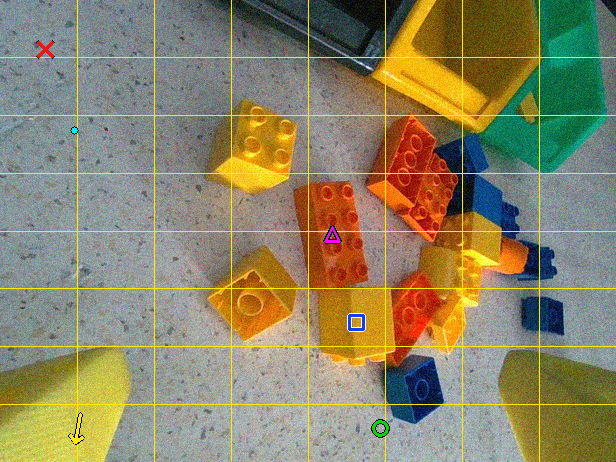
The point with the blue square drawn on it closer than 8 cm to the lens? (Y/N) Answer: N.
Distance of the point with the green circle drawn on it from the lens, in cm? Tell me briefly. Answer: That's 24.4 cm.
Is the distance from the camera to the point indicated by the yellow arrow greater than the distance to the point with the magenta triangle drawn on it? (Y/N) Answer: N.
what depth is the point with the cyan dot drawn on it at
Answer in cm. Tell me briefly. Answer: It's about 17.2 cm away.
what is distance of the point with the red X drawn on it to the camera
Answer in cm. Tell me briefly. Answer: Around 17.0 cm.
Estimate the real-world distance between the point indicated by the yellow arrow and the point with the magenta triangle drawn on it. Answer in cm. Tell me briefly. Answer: Somewhere around 16.5 cm.
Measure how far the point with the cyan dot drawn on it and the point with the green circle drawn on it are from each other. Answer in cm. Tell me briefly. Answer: I get 24.6 cm.
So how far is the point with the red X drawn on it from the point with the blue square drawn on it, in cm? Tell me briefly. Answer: I'd say 20.2 cm.
